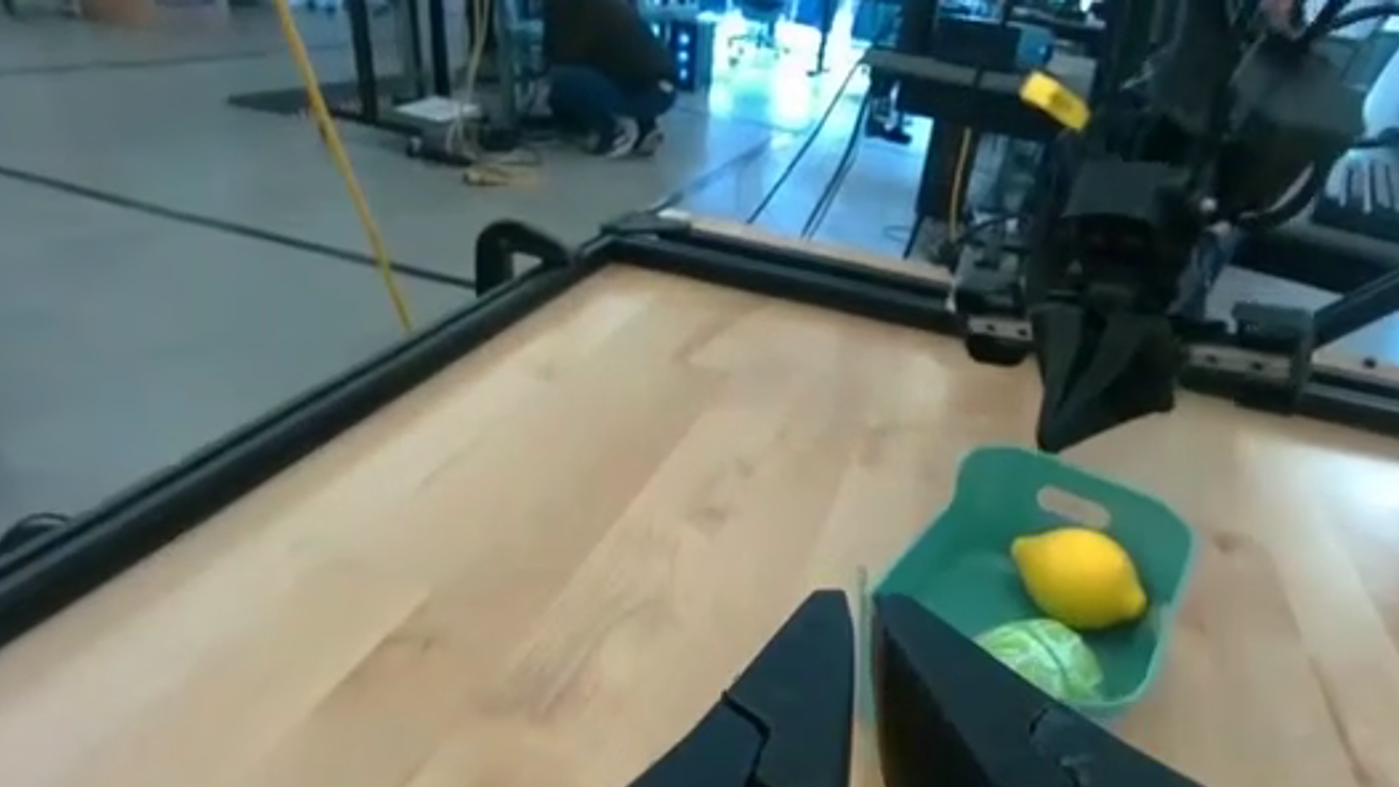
> Where should a robot be, left or right of the yellow lemon located at column 1075, row 562, to pull it away from the side edge of the picture it's nearest?
left
> Suppose the left side of the image were blacked out. Would the teal tupperware located at column 956, row 575 be hidden?
no
